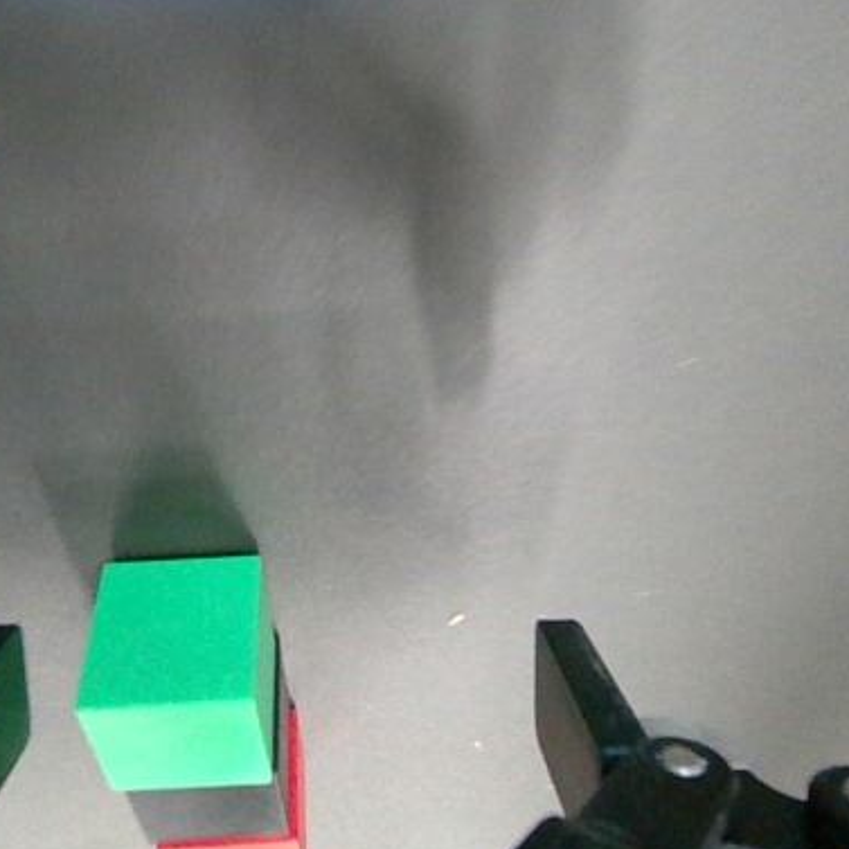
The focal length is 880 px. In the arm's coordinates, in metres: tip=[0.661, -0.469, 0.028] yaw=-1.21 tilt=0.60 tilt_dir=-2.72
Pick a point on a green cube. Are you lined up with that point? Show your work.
Green cube: at (174, 667)
Spot straight below the gripper: (283, 536)
Offset right in the picture ≈ -0.020 m
Offset up in the picture ≈ 0.000 m
Picture right, in the arm's axes = (cos(yaw), sin(yaw)) = (cos(-1.21), sin(-1.21)) = (0.353, -0.936)
Picture up, in the arm's axes = (-sin(yaw), cos(yaw)) = (0.936, 0.353)
Move = offset right · picture right + offset up · picture up = -0.020 · (0.353, -0.936) + 0.000 · (0.936, 0.353) = (-0.007, 0.019) m
New position = tip + move = (0.661, -0.469) + (-0.007, 0.019) = (0.654, -0.450) m
Distance to move = √((-0.007)² + 0.019²) = 0.02025 m
Lined up (within 0.02 m)? 0.02025 ≥ 0.02, so no
